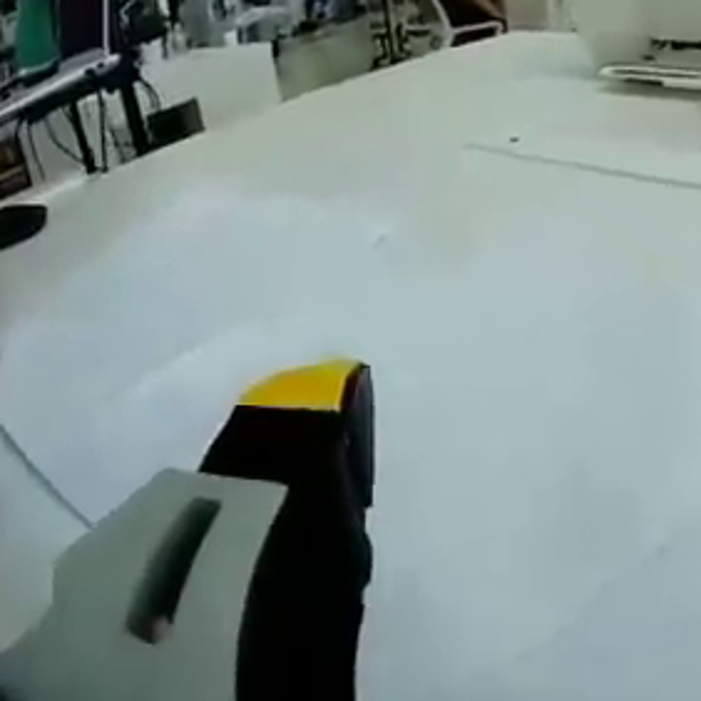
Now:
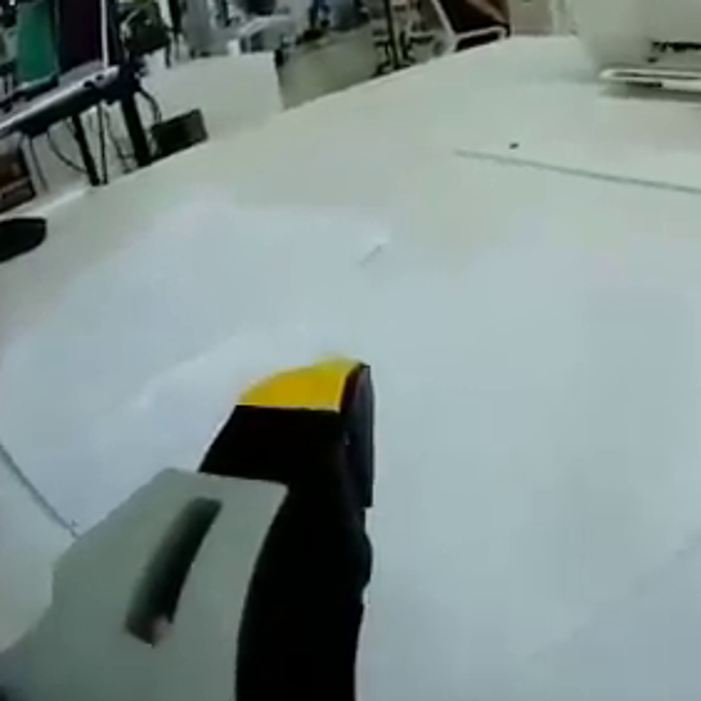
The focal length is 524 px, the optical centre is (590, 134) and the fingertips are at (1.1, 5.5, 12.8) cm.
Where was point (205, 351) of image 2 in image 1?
[205, 341]
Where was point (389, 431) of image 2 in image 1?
[388, 429]
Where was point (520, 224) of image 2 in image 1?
[524, 217]
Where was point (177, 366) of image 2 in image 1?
[178, 356]
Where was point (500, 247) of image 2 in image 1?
[505, 238]
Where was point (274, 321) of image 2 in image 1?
[275, 313]
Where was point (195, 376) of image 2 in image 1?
[195, 369]
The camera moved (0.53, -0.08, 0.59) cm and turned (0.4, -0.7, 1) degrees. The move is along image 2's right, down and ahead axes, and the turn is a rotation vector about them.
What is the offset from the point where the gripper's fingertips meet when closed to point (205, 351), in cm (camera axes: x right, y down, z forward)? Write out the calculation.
Match in image 1: (205, 341)
Lens distortion: too large to triangulate
Depth ≈ 20.9 cm
Right of the camera ≈ -20.9 cm
Down from the camera ≈ 11.8 cm
From the fingertips = (right, down, depth) - fingertips = (-20.9, 11.8, 20.9) - (1.1, 5.5, 12.8) = (-22.0, 6.3, 8.1) cm
Between the fingers? no
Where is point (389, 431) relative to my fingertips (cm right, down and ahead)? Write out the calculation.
Match in image 1: (388, 429)
Lens distortion: too large to triangulate
Depth ≈ 17.2 cm
Right of the camera ≈ -7.9 cm
Down from the camera ≈ 11.7 cm
From the fingertips = (right, down, depth) - fingertips = (-7.9, 11.7, 17.2) - (1.1, 5.5, 12.8) = (-9.0, 6.2, 4.4) cm
Between the fingers? no
